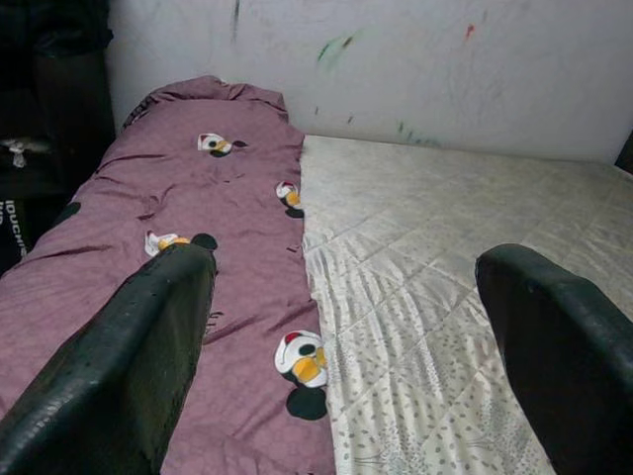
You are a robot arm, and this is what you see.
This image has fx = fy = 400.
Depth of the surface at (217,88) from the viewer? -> The depth is 1.223 m.
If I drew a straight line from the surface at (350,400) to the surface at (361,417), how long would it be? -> About 0.026 m, straight-line.
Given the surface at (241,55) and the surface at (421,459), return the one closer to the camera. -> That's the surface at (421,459).
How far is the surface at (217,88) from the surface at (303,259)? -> Approximately 0.744 m.
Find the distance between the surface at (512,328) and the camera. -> It's 0.088 m away.
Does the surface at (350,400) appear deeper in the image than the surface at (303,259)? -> no
